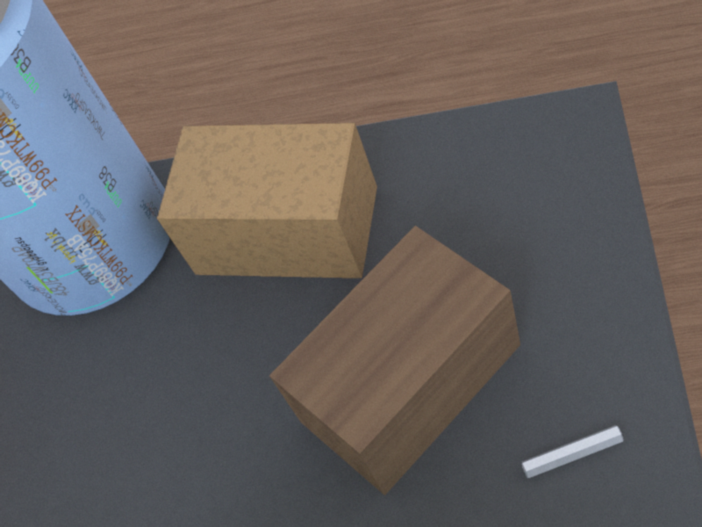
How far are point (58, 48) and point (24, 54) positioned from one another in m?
0.021

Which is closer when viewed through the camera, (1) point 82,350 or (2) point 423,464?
(2) point 423,464

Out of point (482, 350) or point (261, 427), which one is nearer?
point (482, 350)

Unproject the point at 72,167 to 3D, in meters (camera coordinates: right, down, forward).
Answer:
(-0.095, -0.033, 0.359)

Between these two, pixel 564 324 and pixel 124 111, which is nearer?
pixel 564 324

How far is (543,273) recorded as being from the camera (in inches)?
15.23

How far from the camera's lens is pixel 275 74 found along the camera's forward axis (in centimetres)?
170.5

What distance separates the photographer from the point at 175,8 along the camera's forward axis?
6.027 feet

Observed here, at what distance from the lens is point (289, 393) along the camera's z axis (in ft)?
1.121

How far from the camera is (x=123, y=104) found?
1747 mm

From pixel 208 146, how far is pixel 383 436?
0.135 meters

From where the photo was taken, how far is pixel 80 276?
1.298 ft

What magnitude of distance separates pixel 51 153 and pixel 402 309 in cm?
12.7

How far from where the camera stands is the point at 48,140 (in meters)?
0.346

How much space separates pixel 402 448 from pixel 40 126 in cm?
15.7

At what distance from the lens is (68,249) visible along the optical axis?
38.1 cm

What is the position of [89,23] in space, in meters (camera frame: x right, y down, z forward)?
(-0.464, -0.425, 1.867)
